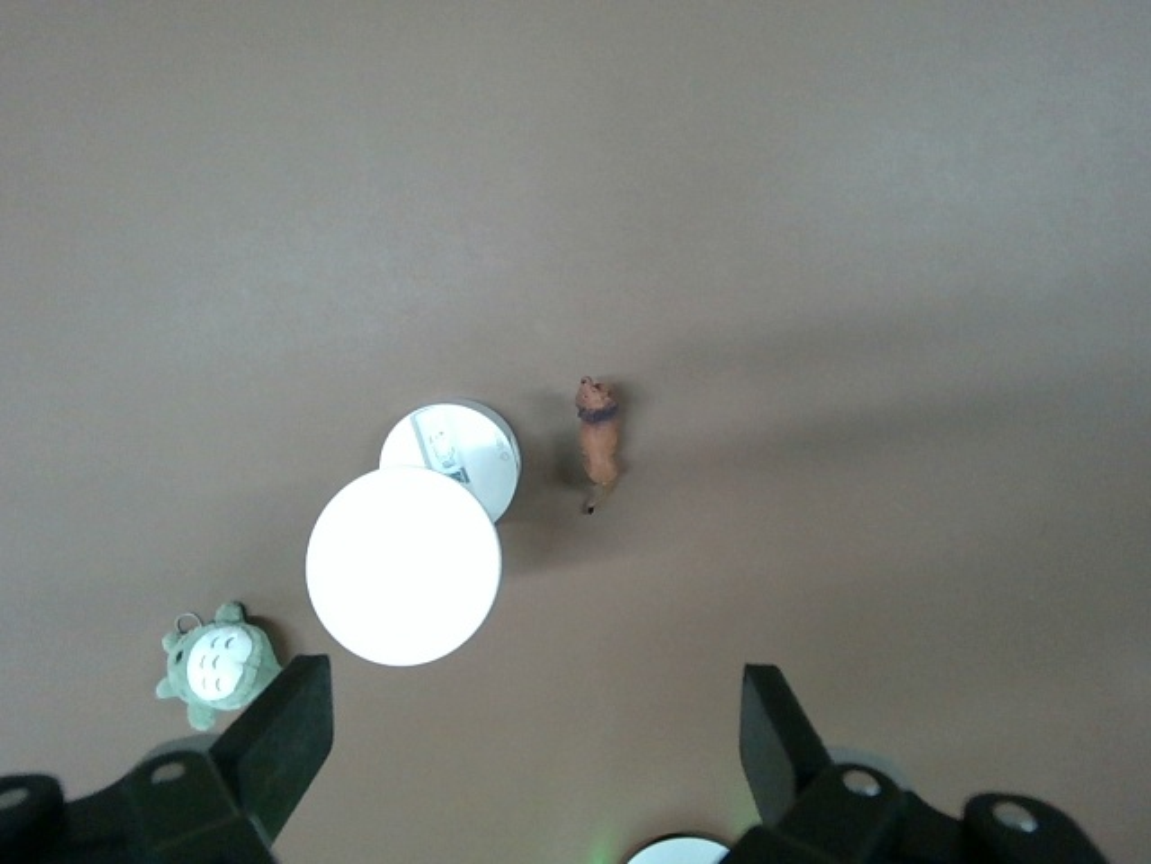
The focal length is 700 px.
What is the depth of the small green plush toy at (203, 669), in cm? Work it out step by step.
Actual size ≈ 10.6 cm
Endpoints: (168, 698), (256, 626)
Size in the image = √((256 − 168)² + (698 − 626)²) = 114 px
Depth = focal length × actual size / size in the image = 700 × 10.6 / 114 = 65.1 cm
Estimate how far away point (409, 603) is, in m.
0.410
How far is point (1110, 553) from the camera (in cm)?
64.2
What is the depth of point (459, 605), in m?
0.409
